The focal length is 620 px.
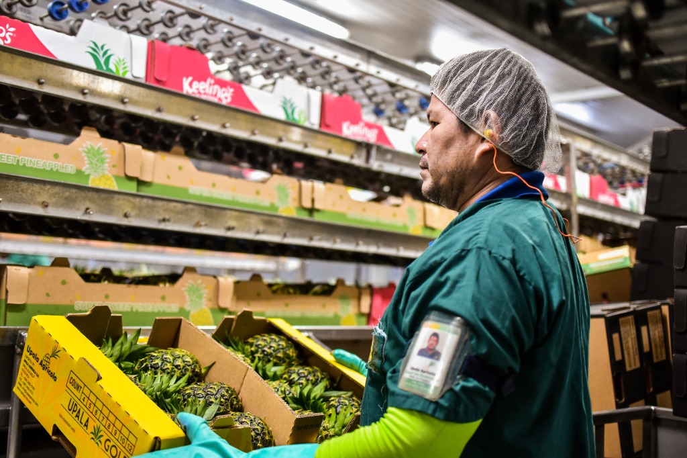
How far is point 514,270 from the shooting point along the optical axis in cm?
121

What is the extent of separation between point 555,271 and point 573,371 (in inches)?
10.3

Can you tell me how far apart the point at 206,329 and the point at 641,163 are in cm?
517

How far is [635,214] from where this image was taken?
566 centimetres

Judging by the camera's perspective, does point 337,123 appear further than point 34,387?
Yes

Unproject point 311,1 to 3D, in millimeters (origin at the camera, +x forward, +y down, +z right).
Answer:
(5742, -2097, -293)

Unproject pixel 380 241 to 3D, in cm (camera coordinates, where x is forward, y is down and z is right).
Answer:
(352, 7, 21)

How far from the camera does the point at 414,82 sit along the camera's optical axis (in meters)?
3.94

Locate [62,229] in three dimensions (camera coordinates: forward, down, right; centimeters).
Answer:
(301, 0, -136)

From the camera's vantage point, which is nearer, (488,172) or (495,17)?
(495,17)

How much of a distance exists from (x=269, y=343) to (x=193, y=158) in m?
1.59

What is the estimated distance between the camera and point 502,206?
1.34 meters

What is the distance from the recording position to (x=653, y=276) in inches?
148

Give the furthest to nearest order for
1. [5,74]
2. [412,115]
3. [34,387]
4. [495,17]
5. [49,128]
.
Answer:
1. [412,115]
2. [49,128]
3. [5,74]
4. [34,387]
5. [495,17]

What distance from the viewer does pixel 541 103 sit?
152 centimetres

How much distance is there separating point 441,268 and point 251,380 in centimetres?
92

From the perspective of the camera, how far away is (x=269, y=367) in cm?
215

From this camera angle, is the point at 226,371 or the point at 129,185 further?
the point at 129,185

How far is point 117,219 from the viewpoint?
2500 millimetres

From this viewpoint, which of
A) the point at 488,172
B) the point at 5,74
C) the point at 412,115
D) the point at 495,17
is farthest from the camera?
the point at 412,115

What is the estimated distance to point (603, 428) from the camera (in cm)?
228

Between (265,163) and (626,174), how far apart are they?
522cm

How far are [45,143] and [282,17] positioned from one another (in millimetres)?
1430
